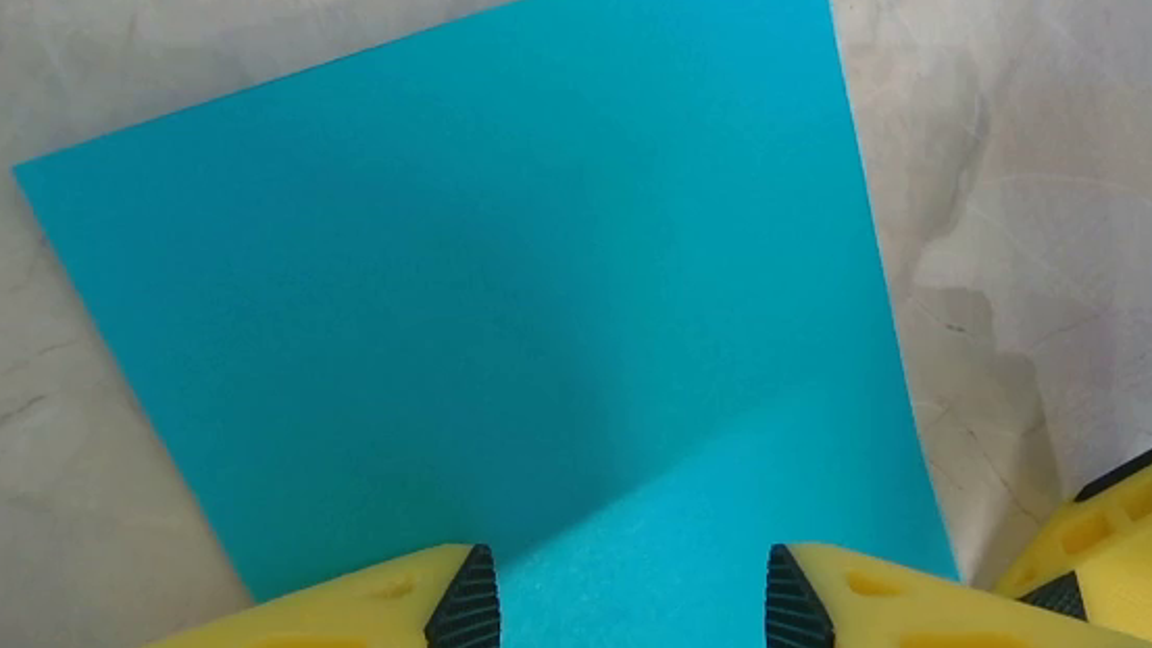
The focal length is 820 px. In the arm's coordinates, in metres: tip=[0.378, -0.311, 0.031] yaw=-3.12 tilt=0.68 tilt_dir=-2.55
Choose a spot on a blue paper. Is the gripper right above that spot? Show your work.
Blue paper: at (519, 278)
Where the gripper would land: (580, 552)
Gap right in the picture ≈ -0.008 m
Gap up in the picture ≈ 0.035 m
Picture right, in the arm's axes = (cos(yaw), sin(yaw)) = (cos(-3.12), sin(-3.12)) = (-1.000, -0.022)
Picture up, in the arm's axes = (-sin(yaw), cos(yaw)) = (0.022, -1.000)
Move = gap right · picture right + gap up · picture up = -0.008 · (-1.000, -0.022) + 0.035 · (0.022, -1.000) = (0.009, -0.035) m
New position = tip + move = (0.378, -0.311) + (0.009, -0.035) = (0.387, -0.346) m
Distance to move = √(0.009² + (-0.035)²) = 0.036 m
Lined up (within 0.02 m)? 0.036 ≥ 0.02, so no
